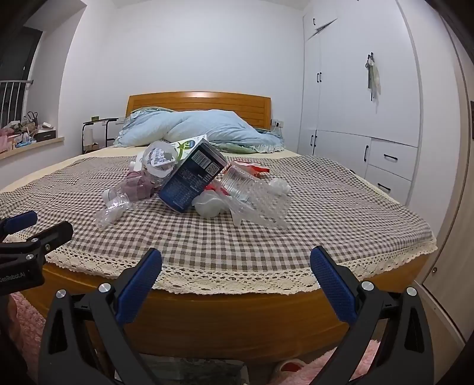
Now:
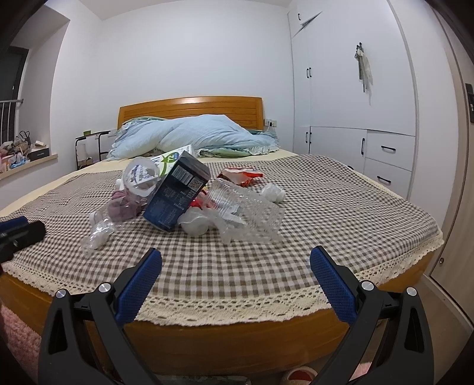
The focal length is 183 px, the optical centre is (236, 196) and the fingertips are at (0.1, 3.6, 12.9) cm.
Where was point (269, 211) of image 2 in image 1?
[276, 202]
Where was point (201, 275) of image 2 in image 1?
[215, 249]
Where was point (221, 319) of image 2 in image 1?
[233, 289]
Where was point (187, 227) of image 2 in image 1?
[201, 208]
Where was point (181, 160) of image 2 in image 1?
[201, 145]
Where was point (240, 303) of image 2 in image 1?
[251, 276]
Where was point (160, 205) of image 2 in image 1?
[176, 187]
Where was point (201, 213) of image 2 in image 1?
[215, 196]
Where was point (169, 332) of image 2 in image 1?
[180, 303]
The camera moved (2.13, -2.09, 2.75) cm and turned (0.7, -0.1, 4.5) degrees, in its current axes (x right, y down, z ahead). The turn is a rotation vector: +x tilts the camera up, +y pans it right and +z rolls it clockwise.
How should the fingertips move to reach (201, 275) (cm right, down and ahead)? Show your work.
In image 1: (215, 249)
Lens distortion: too large to triangulate
Depth by eye ≈ 20.7 cm
Right of the camera ≈ -4.3 cm
Down from the camera ≈ 9.8 cm
From the fingertips = (right, down, depth) - fingertips = (-4.3, 9.8, 20.7) - (0.1, 3.6, 12.9) = (-4.4, 6.2, 7.8) cm
Between the fingers? no
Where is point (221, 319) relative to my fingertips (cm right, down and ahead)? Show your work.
In image 1: (233, 289)
Lens distortion: too large to triangulate
Depth by eye ≈ 16.0 cm
Right of the camera ≈ -1.5 cm
Down from the camera ≈ 12.9 cm
From the fingertips = (right, down, depth) - fingertips = (-1.5, 12.9, 16.0) - (0.1, 3.6, 12.9) = (-1.6, 9.3, 3.1) cm
Between the fingers? no
